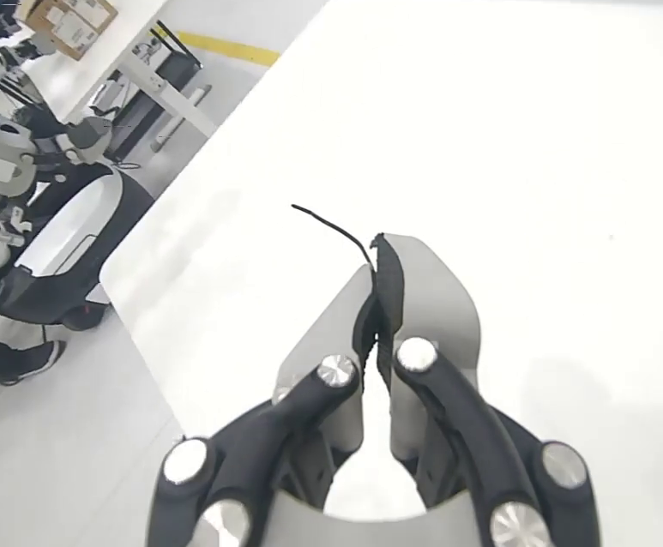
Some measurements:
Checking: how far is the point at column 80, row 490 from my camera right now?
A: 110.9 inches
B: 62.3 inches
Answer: B
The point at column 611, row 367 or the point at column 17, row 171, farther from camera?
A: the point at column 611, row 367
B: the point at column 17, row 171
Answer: B
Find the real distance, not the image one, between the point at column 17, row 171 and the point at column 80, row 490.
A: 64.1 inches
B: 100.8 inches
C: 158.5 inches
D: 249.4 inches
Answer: A
